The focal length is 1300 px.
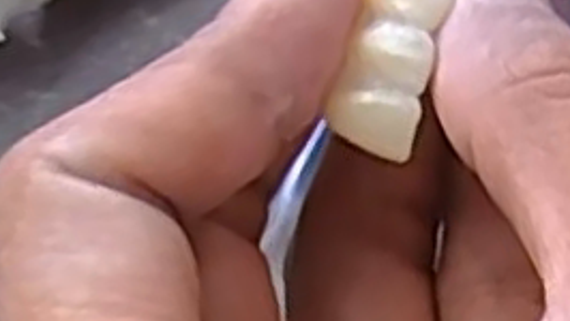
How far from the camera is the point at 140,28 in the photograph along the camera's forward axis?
235 mm

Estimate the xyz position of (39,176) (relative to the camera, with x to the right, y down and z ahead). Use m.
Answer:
(-0.023, 0.001, 0.125)

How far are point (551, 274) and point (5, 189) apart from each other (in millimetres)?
52

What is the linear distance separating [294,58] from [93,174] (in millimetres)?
24

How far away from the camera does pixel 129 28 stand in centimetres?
23.5

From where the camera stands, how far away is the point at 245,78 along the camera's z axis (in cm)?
13.1

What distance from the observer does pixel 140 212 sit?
12.5 centimetres

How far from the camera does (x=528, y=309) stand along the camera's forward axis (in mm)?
148

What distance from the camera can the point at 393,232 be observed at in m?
0.151

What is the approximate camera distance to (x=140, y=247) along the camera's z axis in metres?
0.123

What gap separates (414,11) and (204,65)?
0.92 inches

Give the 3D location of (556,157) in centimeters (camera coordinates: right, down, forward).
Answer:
(2.5, 0.0, 11.9)

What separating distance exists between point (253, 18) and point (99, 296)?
32 mm

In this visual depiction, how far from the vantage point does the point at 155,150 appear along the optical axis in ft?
0.417

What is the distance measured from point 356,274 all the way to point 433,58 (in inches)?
1.12

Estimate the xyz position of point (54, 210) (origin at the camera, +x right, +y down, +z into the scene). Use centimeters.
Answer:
(-2.1, 0.5, 12.3)

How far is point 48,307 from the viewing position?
119 mm
